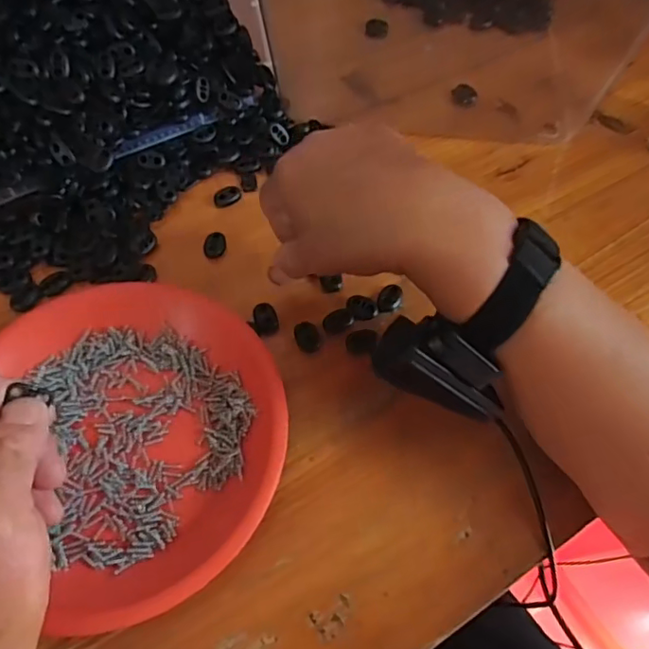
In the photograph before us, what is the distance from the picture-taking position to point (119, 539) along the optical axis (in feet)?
0.978

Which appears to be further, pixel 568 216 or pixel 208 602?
pixel 568 216

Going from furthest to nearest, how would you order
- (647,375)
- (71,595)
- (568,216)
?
(568,216)
(71,595)
(647,375)

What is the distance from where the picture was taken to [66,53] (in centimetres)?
39.7

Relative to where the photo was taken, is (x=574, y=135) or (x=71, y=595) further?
(x=574, y=135)

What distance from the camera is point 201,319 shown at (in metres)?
0.359

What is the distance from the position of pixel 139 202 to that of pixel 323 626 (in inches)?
12.38

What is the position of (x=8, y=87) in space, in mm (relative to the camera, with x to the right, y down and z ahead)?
(-219, -165, 379)

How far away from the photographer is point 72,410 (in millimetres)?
333

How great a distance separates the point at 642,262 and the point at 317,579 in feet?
1.051

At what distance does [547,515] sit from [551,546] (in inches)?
0.69

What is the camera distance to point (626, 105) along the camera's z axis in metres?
0.493

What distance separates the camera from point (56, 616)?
0.272m

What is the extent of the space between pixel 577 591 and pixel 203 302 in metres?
0.778

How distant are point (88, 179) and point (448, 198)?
0.276 metres

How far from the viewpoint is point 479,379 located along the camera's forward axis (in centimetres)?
26.8

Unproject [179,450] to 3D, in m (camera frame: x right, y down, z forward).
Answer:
(-0.086, 0.075, 0.323)

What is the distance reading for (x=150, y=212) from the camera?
41.3cm

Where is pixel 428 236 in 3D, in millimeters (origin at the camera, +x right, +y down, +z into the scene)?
(47, -39, 246)

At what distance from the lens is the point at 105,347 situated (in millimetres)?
352

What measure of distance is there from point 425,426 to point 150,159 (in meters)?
0.287

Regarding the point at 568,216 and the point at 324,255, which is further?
the point at 568,216

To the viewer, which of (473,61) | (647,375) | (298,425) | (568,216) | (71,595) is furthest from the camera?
(473,61)
